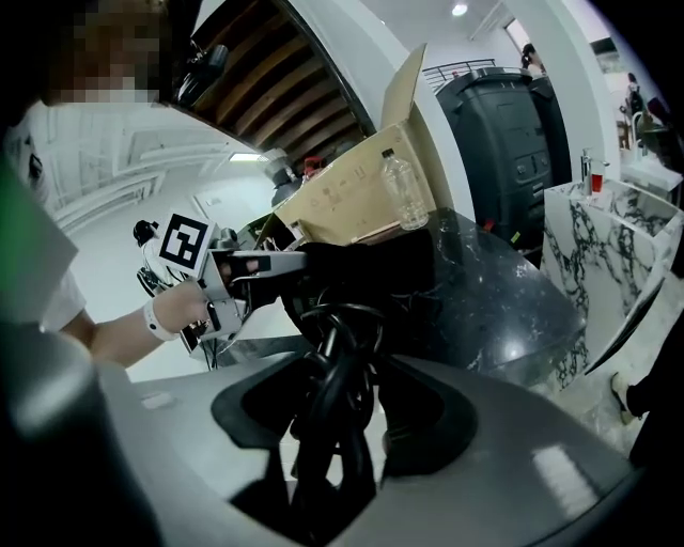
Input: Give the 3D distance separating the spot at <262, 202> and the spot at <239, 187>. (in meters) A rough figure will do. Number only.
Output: 0.57
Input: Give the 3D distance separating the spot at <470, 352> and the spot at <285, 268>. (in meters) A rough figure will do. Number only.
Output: 0.23
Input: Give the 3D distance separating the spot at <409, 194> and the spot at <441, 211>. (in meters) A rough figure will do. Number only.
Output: 0.14
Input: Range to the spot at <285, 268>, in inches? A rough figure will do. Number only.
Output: 8
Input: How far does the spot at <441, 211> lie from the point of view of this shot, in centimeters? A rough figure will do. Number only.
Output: 44
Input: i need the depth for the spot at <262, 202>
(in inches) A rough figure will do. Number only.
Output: 124
